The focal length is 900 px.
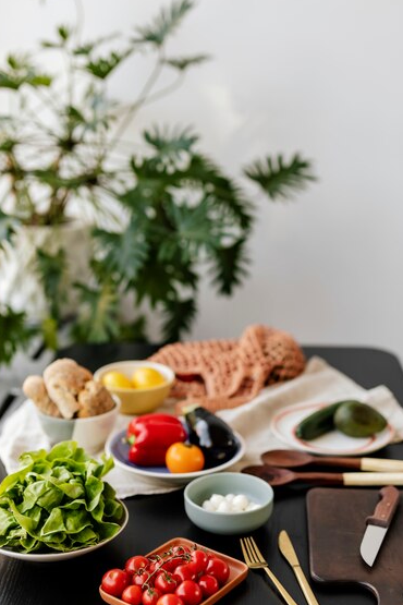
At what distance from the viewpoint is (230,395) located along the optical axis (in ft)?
5.61

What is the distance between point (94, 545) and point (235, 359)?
2.48 feet

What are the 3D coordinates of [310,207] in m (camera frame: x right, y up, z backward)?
(0.34, 0.30, -2.84)

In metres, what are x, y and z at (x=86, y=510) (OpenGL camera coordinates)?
(-0.14, -0.26, -1.12)

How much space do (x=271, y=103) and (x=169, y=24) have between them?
444mm

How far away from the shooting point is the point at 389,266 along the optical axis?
2845 mm

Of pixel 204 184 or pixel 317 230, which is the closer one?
pixel 204 184

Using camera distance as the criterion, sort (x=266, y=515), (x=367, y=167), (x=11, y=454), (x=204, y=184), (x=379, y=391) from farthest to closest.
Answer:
(x=367, y=167)
(x=204, y=184)
(x=379, y=391)
(x=11, y=454)
(x=266, y=515)

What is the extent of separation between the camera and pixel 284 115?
2.78m

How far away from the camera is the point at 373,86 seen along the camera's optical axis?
2.73 metres

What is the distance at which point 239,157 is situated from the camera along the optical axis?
284cm

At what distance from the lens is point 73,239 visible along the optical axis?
2526 millimetres

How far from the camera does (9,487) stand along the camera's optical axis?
1.14m

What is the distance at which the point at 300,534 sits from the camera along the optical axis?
1.22 metres

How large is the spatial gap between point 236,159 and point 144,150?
0.96ft

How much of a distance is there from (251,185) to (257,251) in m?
0.21

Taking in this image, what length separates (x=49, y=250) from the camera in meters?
2.46

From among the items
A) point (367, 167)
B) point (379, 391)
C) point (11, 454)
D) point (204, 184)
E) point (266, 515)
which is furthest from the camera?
point (367, 167)

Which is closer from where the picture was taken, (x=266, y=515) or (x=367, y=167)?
(x=266, y=515)

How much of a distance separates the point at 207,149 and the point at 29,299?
0.81 m

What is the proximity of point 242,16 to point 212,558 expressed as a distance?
6.66 ft

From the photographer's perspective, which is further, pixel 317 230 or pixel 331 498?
pixel 317 230

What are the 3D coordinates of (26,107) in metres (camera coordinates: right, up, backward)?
(-0.55, 0.62, -2.86)
